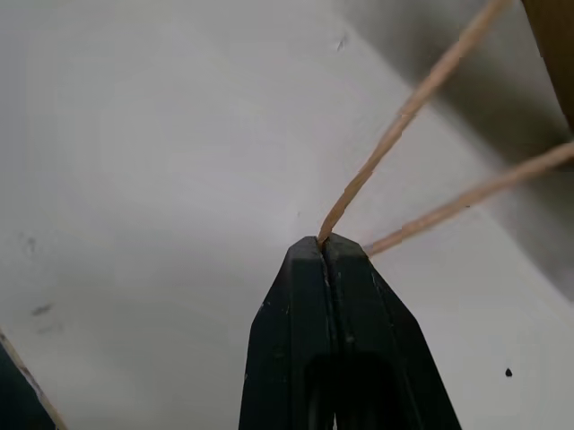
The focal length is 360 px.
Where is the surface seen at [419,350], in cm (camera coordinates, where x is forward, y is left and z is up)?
(6.1, -2.4, -2.4)

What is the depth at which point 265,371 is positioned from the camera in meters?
0.06

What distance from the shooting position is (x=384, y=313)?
0.212 ft

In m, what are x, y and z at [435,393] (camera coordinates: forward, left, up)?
(0.056, -0.024, -0.028)

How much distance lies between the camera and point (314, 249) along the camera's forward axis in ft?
0.27

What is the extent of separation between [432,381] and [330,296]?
0.02 m

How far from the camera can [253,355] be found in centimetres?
6.0

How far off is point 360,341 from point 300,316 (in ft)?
0.04

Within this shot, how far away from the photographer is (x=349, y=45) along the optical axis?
0.498 feet

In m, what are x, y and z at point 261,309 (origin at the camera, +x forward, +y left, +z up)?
(0.069, 0.004, -0.019)

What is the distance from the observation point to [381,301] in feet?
0.22

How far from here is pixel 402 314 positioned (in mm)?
66

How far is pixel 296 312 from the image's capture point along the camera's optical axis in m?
0.07

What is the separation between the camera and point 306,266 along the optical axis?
75 millimetres

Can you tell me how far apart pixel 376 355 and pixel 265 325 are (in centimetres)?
2.0
